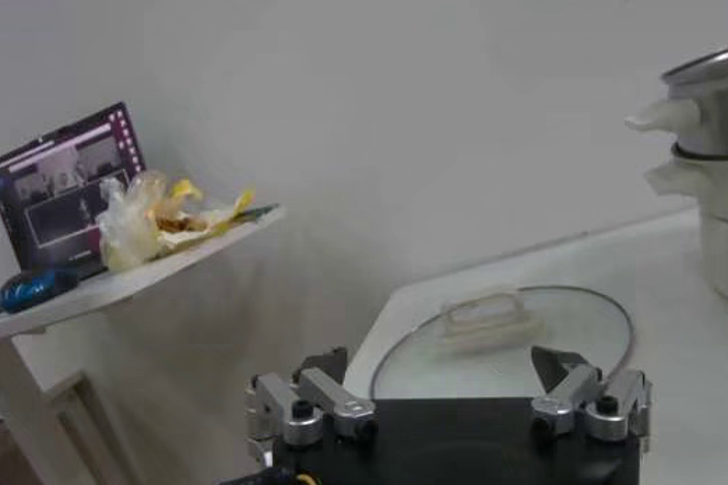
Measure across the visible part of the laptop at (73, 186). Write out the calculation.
Real size ≈ 24.2 cm
Edge pixels: (52, 132), (99, 253)
Apparent size = √((99 − 52)² + (253 − 132)²) = 130 px
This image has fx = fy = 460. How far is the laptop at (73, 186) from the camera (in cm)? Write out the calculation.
Distance = focal length × real size ÷ apparent size = 460 × 24.2 ÷ 130 = 85.6 cm
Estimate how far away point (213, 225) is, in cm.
58.5
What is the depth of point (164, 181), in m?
0.569
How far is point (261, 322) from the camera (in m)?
0.971
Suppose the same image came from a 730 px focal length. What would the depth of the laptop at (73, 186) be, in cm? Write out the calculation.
Distance = focal length × real size ÷ apparent size = 730 × 24.2 ÷ 130 = 135.9 cm
